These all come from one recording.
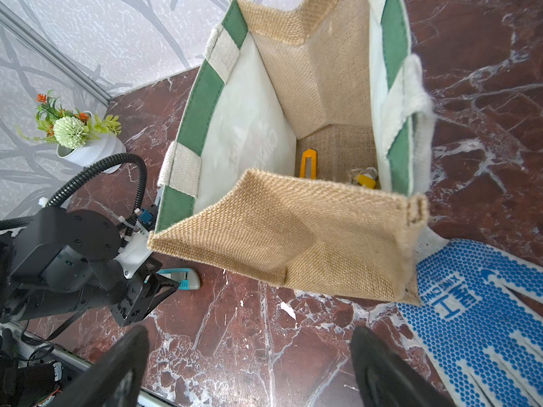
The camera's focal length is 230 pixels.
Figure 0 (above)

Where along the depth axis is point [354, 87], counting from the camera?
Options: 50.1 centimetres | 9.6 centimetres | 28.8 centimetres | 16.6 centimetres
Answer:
28.8 centimetres
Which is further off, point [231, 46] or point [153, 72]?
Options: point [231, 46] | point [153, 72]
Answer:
point [153, 72]
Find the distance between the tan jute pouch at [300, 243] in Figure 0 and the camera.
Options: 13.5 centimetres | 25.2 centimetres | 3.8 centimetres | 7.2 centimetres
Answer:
25.2 centimetres
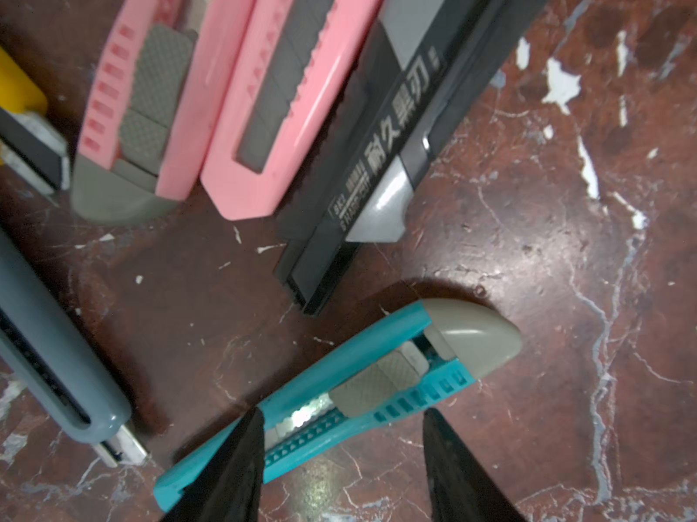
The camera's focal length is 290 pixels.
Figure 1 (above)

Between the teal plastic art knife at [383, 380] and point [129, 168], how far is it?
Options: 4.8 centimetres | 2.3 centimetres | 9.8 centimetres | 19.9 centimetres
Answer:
9.8 centimetres
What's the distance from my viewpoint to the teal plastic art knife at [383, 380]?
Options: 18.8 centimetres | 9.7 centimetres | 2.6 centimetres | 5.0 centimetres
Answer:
9.7 centimetres
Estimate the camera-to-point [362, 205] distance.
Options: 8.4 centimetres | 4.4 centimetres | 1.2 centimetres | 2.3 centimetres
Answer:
8.4 centimetres
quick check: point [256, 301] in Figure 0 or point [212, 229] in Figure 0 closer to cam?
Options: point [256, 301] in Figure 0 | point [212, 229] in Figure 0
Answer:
point [212, 229] in Figure 0
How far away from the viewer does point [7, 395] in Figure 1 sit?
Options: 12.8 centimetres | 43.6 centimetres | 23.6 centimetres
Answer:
12.8 centimetres
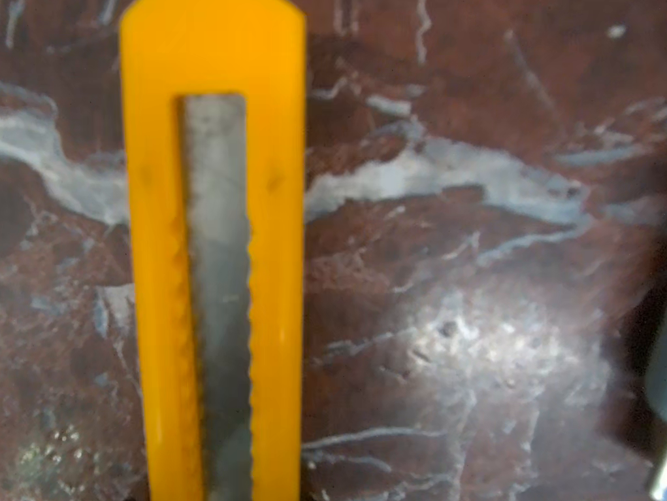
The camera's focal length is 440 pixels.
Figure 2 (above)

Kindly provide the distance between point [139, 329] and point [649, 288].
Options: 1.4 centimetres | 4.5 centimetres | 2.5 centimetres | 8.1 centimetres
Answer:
8.1 centimetres
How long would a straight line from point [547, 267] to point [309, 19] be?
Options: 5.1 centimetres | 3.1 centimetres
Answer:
5.1 centimetres
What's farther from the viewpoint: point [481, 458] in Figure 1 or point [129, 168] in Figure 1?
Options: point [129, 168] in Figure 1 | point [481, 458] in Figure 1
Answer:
point [481, 458] in Figure 1
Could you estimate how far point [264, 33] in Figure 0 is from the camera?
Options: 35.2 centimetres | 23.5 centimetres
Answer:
23.5 centimetres
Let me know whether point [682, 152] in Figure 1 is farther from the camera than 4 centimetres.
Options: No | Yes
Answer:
Yes
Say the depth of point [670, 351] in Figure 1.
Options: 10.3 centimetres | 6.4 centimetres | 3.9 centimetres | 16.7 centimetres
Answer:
10.3 centimetres
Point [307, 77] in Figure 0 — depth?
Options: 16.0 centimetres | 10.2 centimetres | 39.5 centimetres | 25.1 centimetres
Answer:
25.1 centimetres
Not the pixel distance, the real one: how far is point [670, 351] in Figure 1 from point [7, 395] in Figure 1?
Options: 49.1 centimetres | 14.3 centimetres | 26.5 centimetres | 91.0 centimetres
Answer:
26.5 centimetres
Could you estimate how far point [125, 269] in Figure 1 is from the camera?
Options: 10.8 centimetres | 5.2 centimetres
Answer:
10.8 centimetres
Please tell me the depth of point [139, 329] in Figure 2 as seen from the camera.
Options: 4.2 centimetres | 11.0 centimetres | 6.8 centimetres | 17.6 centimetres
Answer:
6.8 centimetres
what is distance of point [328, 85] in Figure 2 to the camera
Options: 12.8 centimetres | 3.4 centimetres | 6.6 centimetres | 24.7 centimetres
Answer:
6.6 centimetres
